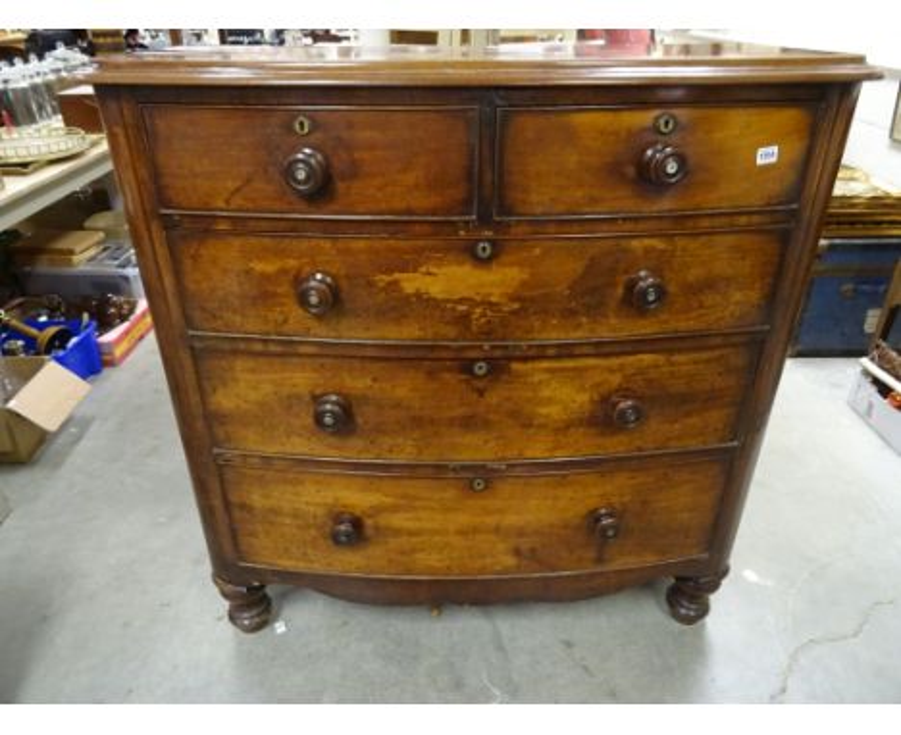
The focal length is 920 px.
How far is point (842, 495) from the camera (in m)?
2.217
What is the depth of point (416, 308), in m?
1.368
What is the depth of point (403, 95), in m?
1.213
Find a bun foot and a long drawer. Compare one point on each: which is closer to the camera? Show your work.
Bun foot: pixel (692, 597), depth ≈ 179.6 cm
Long drawer: pixel (474, 283), depth ≈ 134.6 cm
Compare the depths: 134.6 < 179.6
Answer: long drawer
